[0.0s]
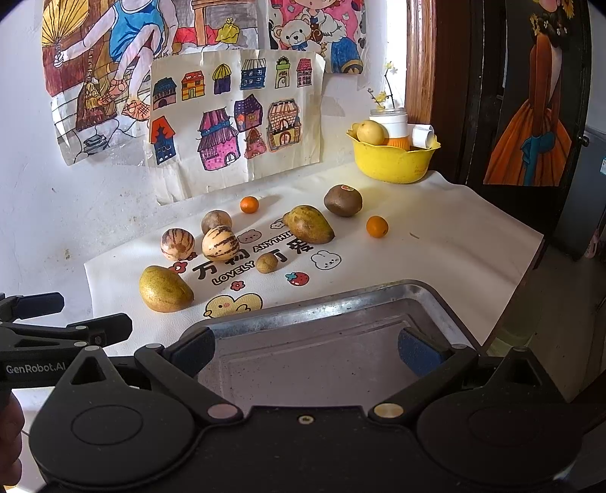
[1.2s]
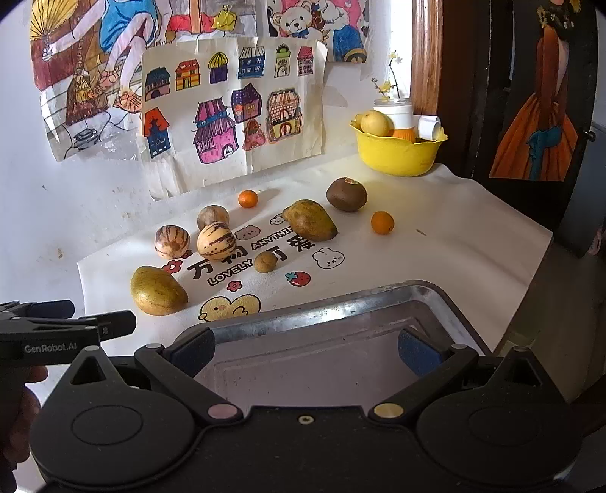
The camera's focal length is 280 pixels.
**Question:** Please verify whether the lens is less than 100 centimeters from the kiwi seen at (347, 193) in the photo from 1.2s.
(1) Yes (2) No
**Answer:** 1

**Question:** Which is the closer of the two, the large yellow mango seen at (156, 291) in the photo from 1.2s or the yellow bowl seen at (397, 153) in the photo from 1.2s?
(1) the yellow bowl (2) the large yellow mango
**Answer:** 2

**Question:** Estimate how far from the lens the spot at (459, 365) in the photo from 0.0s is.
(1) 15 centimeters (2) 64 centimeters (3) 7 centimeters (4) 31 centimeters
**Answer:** 3

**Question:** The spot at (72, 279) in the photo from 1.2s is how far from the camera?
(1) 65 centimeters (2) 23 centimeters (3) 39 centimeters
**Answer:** 3

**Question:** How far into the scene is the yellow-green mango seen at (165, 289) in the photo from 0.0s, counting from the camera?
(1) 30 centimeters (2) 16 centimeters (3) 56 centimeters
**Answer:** 1

